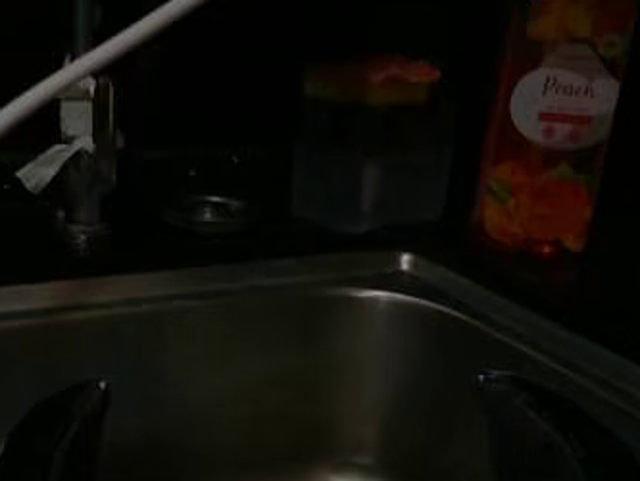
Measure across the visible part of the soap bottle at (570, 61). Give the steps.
Physical span ≈ 8.6 cm
Edges: (505, 47), (622, 72)
Span in the image = √((622 - 505)² + (72 - 47)²) = 120 px
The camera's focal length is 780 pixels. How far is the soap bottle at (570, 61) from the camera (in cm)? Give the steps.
Depth = focal length · physical span / span in the image = 780 · 8.6 / 120 = 55.9 cm
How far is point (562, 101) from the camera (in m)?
0.570
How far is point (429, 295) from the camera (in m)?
0.607
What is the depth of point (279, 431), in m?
0.634
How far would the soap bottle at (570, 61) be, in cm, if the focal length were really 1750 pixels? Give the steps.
Depth = focal length · physical span / span in the image = 1750 · 8.6 / 120 = 125.4 cm
